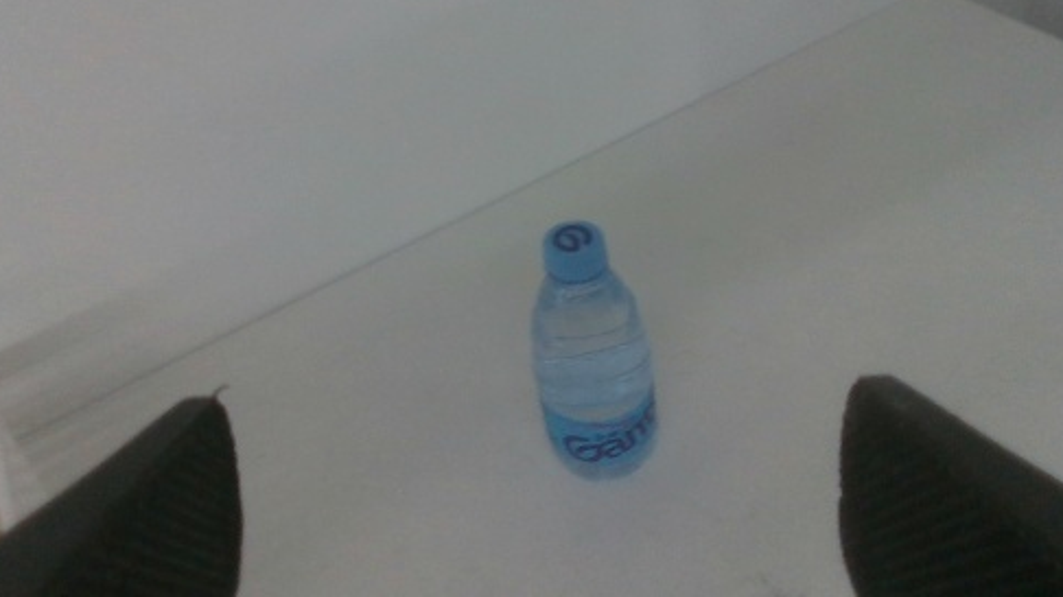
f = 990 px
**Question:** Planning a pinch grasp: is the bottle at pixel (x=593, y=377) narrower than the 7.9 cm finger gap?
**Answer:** Yes

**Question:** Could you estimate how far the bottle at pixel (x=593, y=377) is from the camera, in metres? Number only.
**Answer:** 0.50

